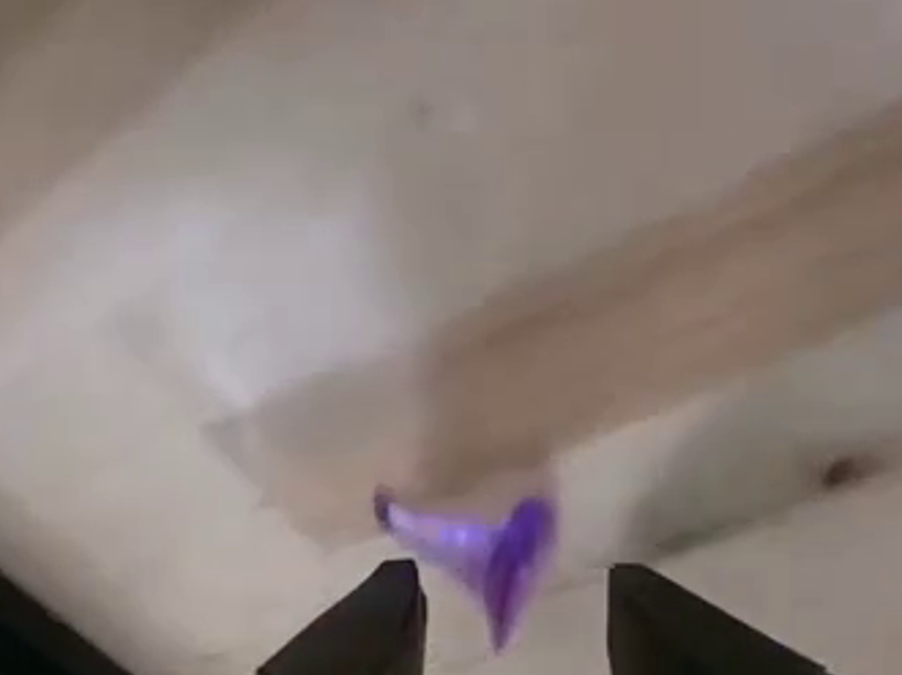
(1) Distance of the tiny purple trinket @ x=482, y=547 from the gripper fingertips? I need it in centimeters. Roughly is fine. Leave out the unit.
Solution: 1
